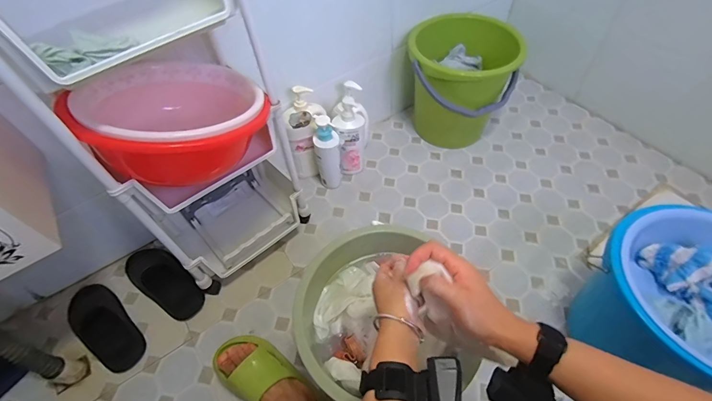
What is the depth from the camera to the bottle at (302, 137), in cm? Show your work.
Opposite edges: (300, 85), (299, 177)
Actual span across the view: about 26.7 cm
Apparent span = sqrt((300 - 299)^2 + (177 - 85)^2) = 92 px
Focal length: about 350 px
Distance = focal length * actual span / apparent span = 350 * 26.7 / 92 = 101.6 cm
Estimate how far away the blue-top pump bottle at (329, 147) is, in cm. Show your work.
Opposite edges: (324, 114), (329, 188)
Actual span across the view: about 21.4 cm
Apparent span = sqrt((329 - 324)^2 + (188 - 114)^2) = 74 px
Distance = focal length * actual span / apparent span = 350 * 21.4 / 74 = 101.2 cm
